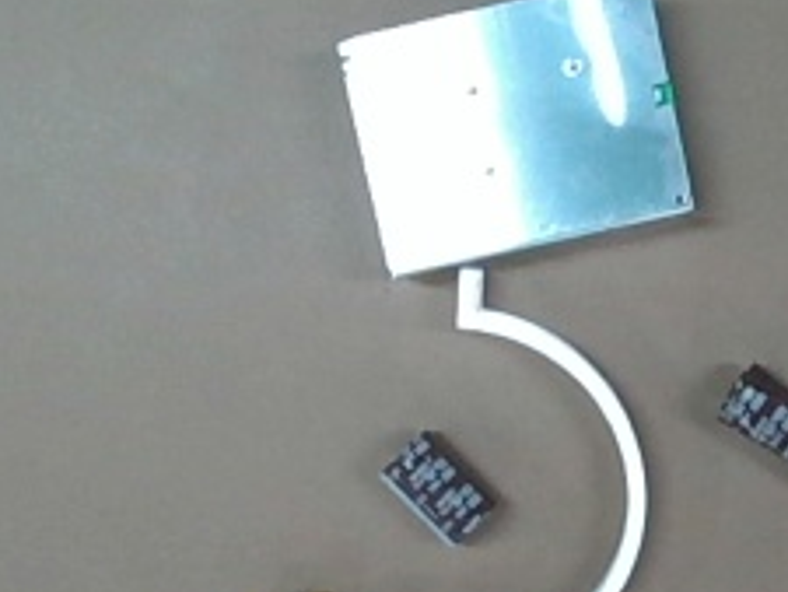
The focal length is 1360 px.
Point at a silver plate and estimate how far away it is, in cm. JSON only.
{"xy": [520, 124], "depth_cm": 55.9}
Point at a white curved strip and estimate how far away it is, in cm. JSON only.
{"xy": [471, 317], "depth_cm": 58.4}
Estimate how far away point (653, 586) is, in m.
0.62
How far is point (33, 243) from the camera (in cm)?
61.3
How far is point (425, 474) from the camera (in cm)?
59.3
